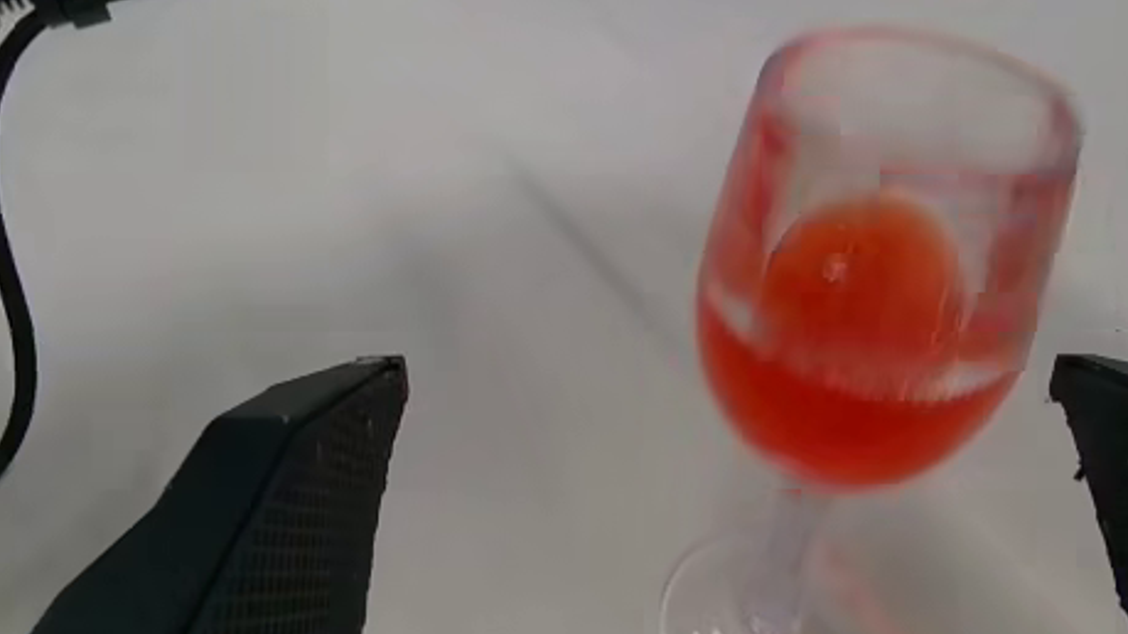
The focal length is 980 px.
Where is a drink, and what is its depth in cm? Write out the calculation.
Location: (844, 377)
Endpoints: (728, 412), (965, 293)
Apparent size = √((965 - 728)² + (412 - 293)²) = 265 px
True size ≈ 5.2 cm
Distance from the camera = focal length · true size / apparent size = 980 · 5.2 / 265 = 19.2 cm
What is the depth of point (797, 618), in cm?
29.6
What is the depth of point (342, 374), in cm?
9.3
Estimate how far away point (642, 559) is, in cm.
30.9
